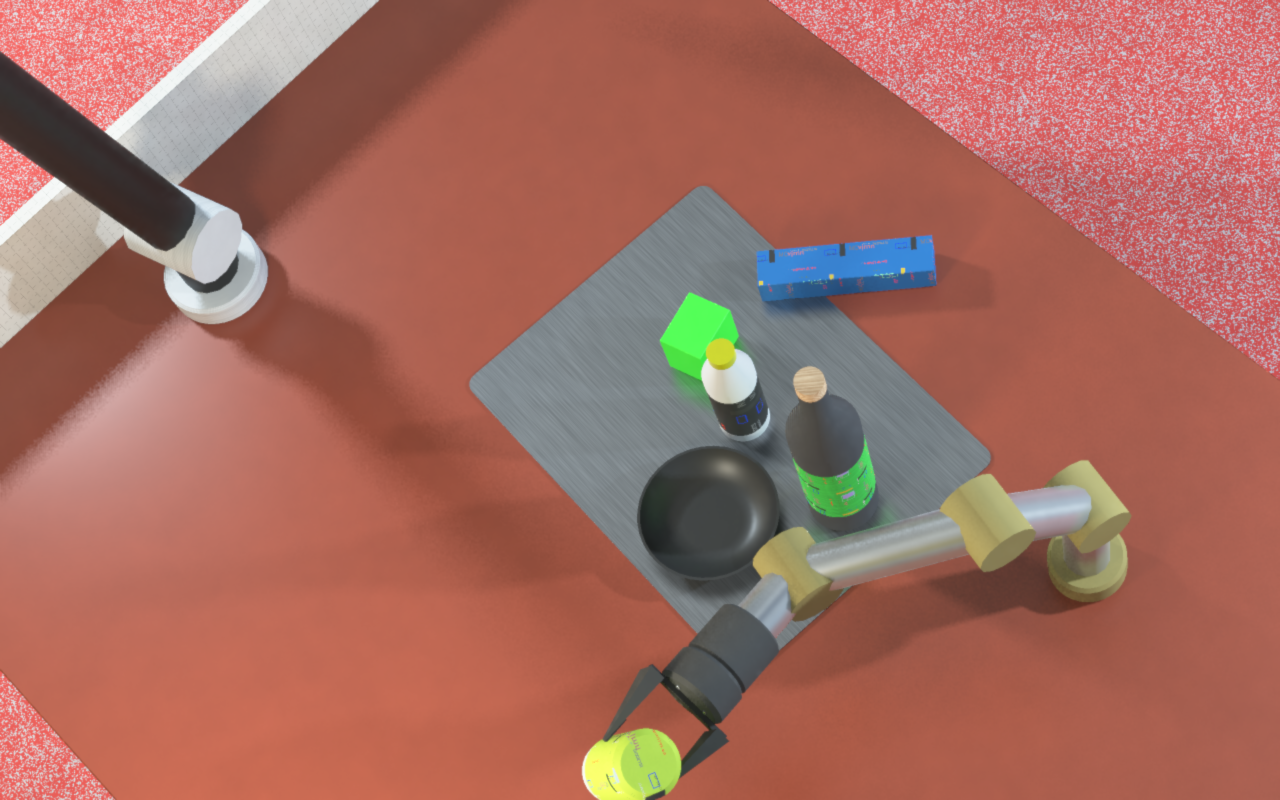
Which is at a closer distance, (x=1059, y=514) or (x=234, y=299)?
(x=1059, y=514)

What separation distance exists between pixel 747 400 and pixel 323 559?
510 mm

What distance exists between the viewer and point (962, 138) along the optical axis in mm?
3555

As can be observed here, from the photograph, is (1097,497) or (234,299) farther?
(234,299)

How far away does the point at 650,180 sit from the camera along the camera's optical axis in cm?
271.8

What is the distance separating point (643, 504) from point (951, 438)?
0.34 metres

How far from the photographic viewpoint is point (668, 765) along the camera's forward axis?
210.4cm

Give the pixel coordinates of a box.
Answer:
[846, 268]

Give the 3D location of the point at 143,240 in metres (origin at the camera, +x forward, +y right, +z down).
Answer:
(2.637, -0.556, -0.179)

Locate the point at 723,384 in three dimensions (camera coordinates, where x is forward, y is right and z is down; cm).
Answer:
(244.2, 8.7, -1.6)

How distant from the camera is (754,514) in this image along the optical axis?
251.4 centimetres

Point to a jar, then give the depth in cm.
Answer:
(632,766), 209.5 cm

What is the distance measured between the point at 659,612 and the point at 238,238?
654 mm

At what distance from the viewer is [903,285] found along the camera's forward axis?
101.94 inches

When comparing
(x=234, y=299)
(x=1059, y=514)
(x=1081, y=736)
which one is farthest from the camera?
(x=234, y=299)

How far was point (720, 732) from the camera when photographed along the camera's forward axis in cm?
216.9

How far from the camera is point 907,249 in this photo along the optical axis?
2.57 metres

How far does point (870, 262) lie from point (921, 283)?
0.06m

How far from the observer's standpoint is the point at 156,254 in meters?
2.64
